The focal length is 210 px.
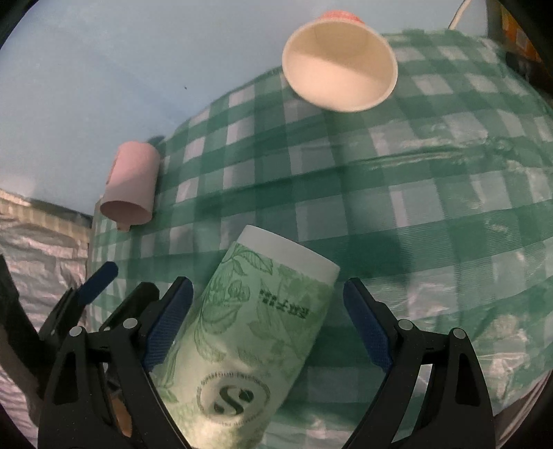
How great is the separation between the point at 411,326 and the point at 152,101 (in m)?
0.34

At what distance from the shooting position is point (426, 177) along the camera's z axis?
0.375 feet

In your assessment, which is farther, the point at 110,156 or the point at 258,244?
the point at 110,156

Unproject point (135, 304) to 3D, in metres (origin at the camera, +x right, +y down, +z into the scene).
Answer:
(-0.084, 0.050, 0.109)

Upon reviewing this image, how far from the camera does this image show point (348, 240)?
0.434 feet

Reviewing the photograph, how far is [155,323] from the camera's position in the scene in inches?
2.72

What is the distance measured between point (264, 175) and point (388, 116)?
11.8 centimetres

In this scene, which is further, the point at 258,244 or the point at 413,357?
the point at 258,244

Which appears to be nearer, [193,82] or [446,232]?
[446,232]

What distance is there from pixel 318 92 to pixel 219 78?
0.14 metres

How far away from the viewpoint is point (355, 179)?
14.0cm

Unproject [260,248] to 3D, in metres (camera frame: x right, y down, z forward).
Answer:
(-0.003, 0.010, 0.092)

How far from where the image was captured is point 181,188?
0.749 feet

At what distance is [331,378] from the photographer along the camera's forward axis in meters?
0.11

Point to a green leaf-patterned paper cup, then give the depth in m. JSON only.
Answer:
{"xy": [249, 328], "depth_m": 0.082}

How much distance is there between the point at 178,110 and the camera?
253 millimetres

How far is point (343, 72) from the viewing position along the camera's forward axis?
0.16m

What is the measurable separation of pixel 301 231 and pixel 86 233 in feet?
2.02
